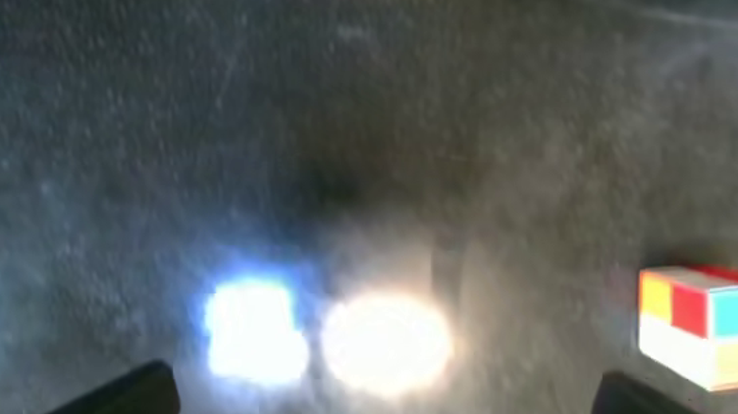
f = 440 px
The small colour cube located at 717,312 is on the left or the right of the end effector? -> Right.
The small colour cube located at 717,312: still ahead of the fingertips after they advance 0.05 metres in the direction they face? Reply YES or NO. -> YES.
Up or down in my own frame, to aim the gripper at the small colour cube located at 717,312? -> Down.
